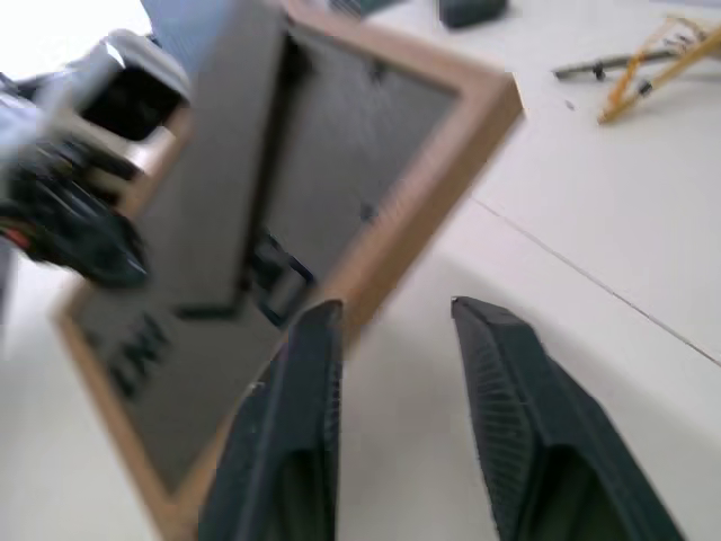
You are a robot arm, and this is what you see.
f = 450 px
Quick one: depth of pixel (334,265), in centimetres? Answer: About 13.7cm
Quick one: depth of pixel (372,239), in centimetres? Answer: About 13.0cm
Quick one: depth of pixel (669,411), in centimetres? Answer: About 19.8cm
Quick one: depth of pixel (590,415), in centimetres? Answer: About 6.2cm
